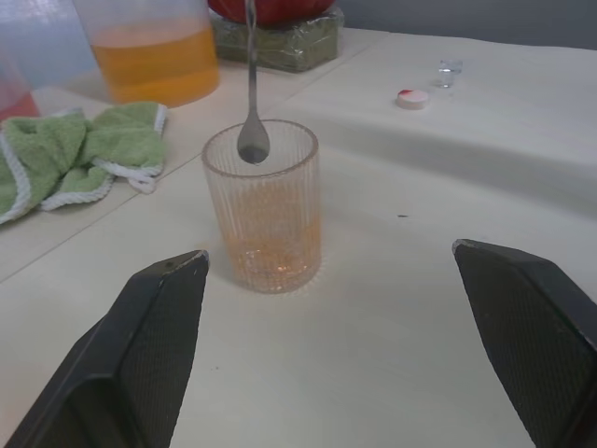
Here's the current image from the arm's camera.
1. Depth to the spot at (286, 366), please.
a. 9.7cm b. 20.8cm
b
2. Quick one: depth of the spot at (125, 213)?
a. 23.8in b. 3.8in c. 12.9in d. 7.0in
c
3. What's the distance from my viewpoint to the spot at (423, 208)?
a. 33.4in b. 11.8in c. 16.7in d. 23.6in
b
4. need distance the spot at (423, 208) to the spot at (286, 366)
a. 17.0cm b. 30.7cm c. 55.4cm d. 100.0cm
a
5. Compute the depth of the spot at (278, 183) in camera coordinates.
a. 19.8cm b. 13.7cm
a
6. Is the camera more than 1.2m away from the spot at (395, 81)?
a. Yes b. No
b
